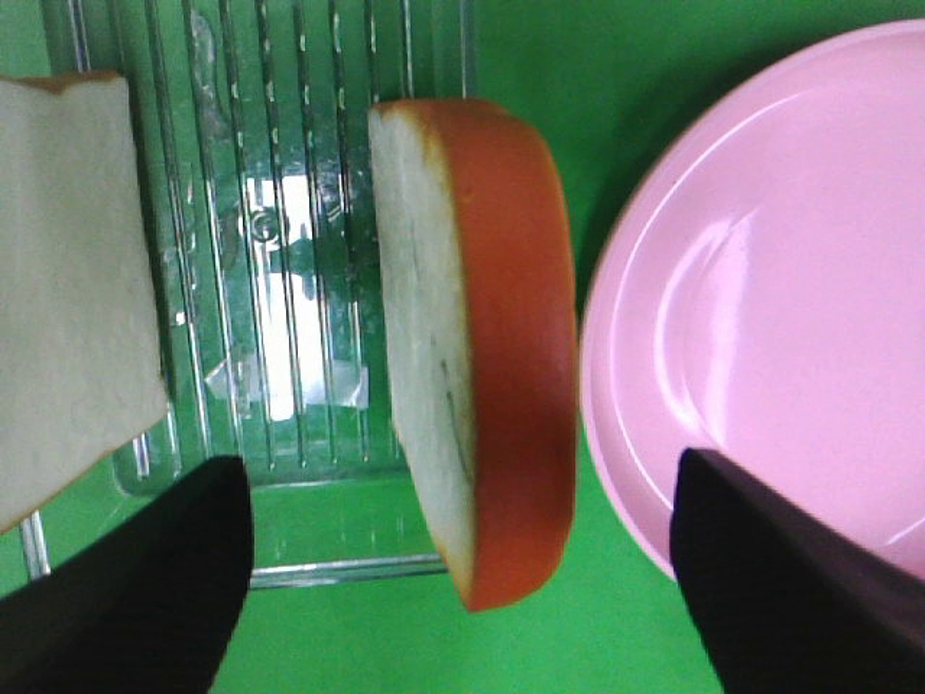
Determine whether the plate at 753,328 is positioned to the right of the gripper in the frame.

Yep

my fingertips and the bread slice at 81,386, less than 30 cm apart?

Yep

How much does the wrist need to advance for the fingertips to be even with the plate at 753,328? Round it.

Around 5 in to go.

